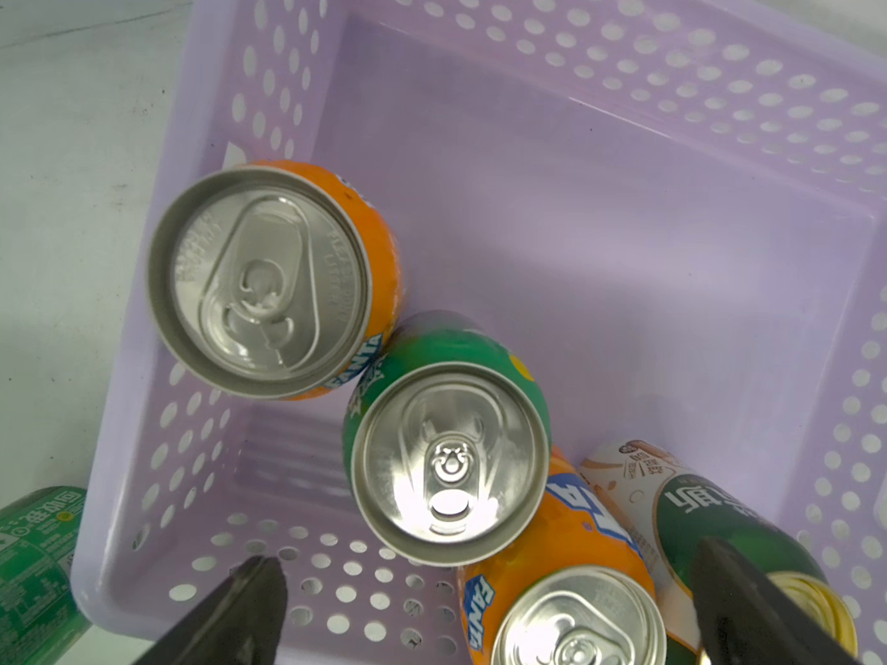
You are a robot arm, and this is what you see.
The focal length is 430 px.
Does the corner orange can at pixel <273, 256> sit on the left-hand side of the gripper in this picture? yes
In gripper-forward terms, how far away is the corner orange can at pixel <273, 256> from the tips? approximately 1.7in
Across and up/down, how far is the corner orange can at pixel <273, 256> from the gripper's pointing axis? left 1.9in, then up 2.1in
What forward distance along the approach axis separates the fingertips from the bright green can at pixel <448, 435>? approximately 1.2in
